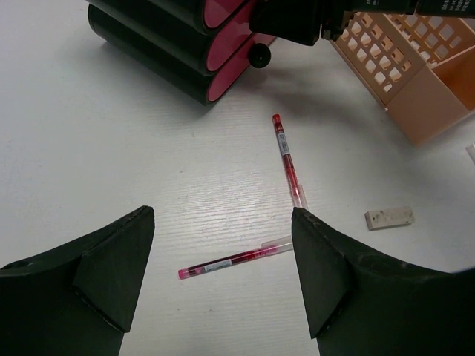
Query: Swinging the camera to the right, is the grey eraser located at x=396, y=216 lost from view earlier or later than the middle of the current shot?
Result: Later.
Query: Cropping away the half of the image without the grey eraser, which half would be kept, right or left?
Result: Right.
